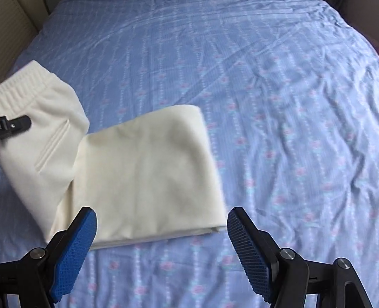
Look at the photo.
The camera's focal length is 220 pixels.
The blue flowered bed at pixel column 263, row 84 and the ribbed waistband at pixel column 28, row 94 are 47.0 centimetres apart.
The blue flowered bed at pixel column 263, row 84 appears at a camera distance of 46.8 centimetres.
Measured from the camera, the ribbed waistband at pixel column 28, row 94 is 23.1 centimetres away.
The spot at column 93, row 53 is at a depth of 63.4 centimetres.
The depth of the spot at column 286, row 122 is 41.3 centimetres.
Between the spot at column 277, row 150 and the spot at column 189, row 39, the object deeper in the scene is the spot at column 189, row 39.
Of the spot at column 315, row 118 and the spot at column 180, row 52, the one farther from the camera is the spot at column 180, row 52.
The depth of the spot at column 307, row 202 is 33.9 centimetres.
